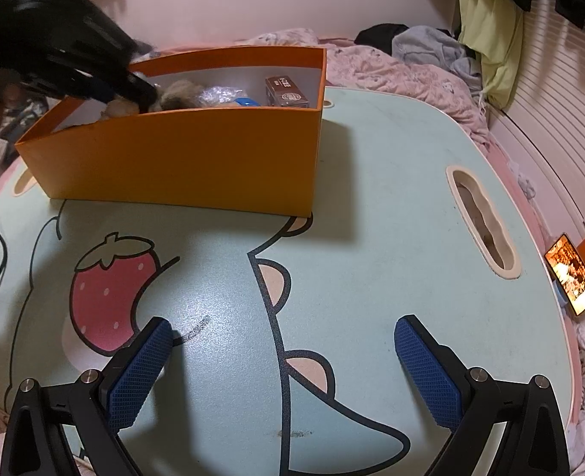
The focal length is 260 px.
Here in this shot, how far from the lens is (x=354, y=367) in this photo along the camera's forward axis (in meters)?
0.11

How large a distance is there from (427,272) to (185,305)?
0.465ft

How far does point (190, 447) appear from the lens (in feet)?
0.27

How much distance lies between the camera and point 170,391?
97 millimetres

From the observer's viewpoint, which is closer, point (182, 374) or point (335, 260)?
point (182, 374)

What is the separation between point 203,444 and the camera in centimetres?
8.4

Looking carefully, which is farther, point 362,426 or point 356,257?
point 356,257

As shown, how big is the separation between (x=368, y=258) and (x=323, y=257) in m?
0.03

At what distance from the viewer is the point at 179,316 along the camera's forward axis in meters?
0.12

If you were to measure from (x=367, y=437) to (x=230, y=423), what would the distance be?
0.06 m

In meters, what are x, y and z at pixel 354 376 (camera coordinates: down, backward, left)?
(0.064, -0.108, -0.029)

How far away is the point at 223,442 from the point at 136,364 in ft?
0.17

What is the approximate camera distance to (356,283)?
0.14 meters

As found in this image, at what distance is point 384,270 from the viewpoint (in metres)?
0.15

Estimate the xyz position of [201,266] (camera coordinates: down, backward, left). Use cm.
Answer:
(1.6, -13.9, 5.0)

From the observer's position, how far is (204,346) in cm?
11.3

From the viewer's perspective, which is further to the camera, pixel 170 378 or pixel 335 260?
pixel 335 260

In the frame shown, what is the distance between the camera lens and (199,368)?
0.347 feet

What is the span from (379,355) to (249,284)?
0.08 m

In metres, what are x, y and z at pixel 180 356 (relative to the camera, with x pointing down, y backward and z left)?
(0.057, -0.108, 0.053)

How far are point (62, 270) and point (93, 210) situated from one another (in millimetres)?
58
